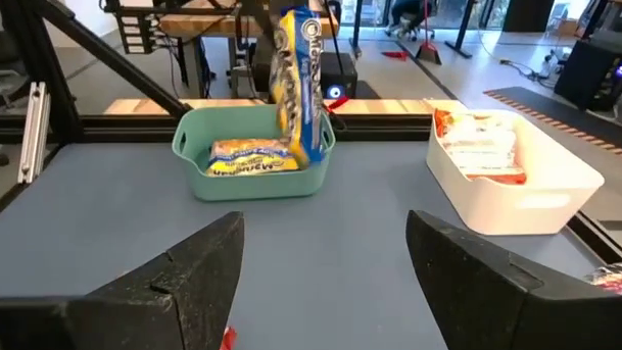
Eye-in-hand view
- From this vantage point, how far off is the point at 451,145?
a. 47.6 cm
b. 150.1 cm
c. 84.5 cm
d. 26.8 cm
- a
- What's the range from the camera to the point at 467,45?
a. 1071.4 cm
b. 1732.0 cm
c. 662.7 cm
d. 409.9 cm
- d
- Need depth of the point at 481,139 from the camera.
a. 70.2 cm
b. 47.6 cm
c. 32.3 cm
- b
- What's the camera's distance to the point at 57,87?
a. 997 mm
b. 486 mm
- b
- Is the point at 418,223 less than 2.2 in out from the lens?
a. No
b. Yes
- a
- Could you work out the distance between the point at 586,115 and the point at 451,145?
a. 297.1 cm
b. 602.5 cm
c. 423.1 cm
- a
